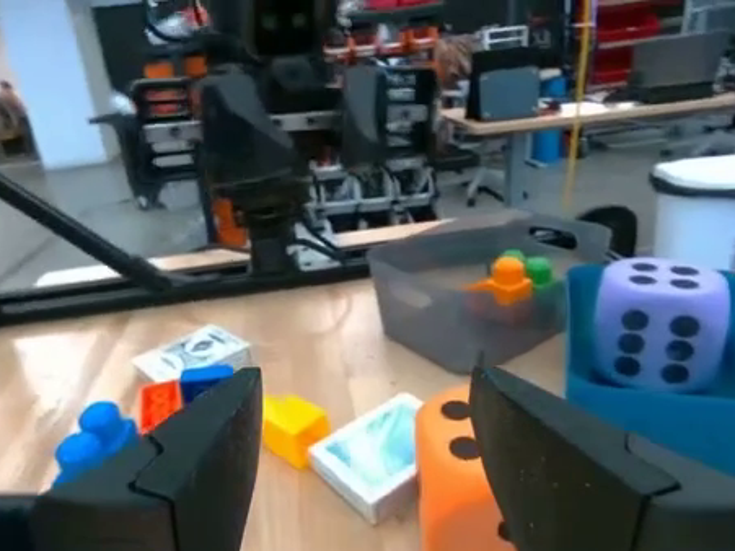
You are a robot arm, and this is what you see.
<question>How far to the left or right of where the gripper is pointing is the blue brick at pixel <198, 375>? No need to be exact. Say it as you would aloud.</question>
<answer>Left by four inches.</answer>
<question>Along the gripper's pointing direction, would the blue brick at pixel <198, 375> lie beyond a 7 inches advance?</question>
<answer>Yes.</answer>
